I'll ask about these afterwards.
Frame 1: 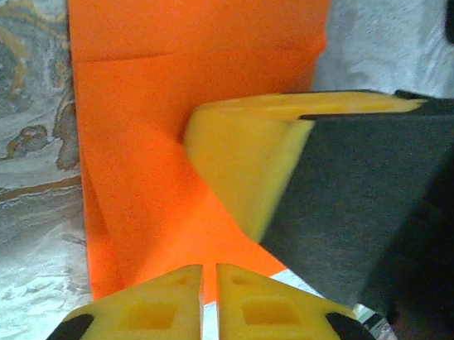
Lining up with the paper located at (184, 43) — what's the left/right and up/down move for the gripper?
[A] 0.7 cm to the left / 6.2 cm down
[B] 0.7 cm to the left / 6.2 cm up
[B] 0.7 cm to the left / 6.2 cm up

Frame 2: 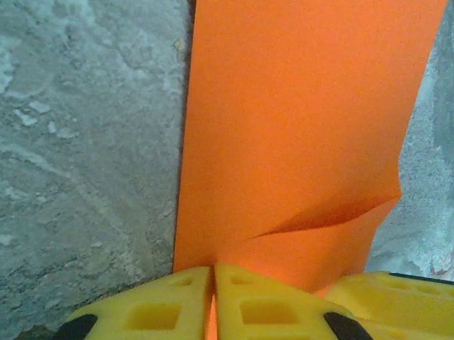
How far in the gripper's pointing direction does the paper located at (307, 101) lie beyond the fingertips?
1.9 cm

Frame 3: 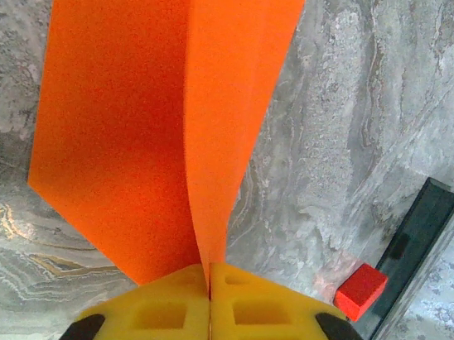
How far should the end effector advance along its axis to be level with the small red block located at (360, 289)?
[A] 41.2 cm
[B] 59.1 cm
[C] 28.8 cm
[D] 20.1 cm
[D] 20.1 cm

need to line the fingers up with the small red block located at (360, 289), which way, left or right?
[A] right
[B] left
[A] right

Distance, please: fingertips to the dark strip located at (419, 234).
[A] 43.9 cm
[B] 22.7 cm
[A] 43.9 cm

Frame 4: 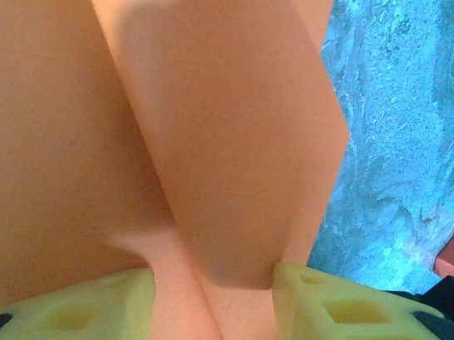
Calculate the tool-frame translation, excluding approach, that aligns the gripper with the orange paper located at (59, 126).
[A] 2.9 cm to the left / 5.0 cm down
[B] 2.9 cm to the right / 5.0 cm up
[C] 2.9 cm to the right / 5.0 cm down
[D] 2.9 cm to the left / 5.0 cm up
[D] 2.9 cm to the left / 5.0 cm up

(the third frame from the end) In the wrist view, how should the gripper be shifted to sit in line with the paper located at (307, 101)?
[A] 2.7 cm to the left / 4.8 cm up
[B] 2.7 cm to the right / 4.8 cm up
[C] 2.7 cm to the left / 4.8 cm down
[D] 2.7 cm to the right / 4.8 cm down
[B] 2.7 cm to the right / 4.8 cm up

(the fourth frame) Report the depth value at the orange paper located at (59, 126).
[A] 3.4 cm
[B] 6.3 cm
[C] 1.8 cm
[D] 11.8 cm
[B] 6.3 cm

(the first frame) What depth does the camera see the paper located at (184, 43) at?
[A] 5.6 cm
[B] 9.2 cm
[B] 9.2 cm

